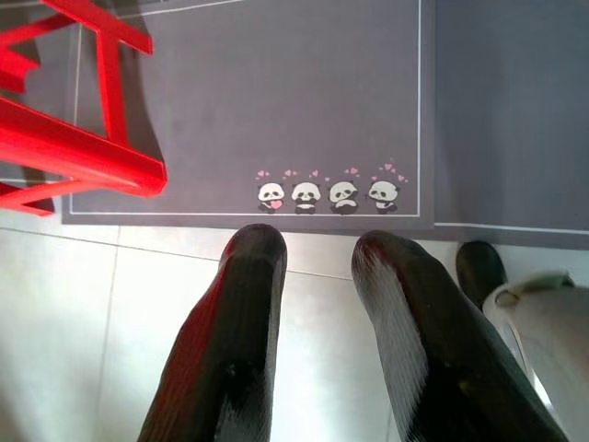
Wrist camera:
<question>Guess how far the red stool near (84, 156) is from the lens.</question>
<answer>approx. 62.7 centimeters</answer>
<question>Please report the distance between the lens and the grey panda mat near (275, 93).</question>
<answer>approx. 75.9 centimeters</answer>
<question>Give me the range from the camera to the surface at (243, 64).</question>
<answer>approx. 78.1 centimeters</answer>
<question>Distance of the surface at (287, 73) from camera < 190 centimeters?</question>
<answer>yes</answer>
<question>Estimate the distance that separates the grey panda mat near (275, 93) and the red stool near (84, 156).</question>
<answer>approx. 37.1 centimeters</answer>
